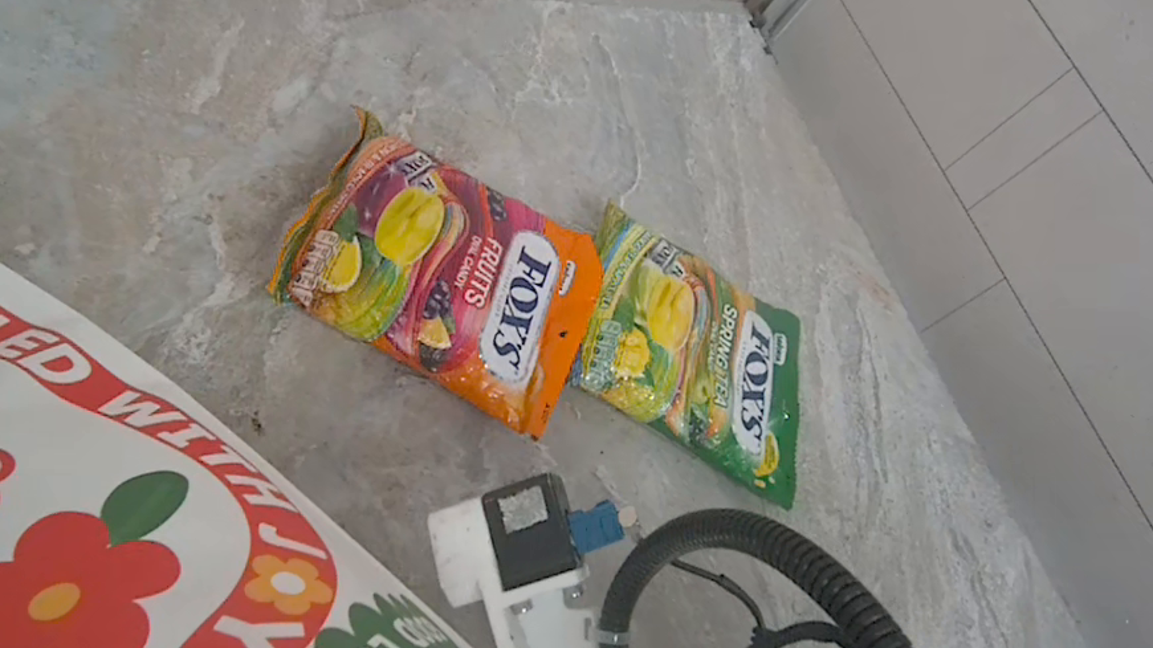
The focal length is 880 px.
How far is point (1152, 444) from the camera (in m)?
0.62
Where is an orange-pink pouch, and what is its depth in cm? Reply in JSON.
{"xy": [441, 290], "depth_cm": 46.8}
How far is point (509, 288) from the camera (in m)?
0.49
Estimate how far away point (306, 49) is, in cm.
53.7
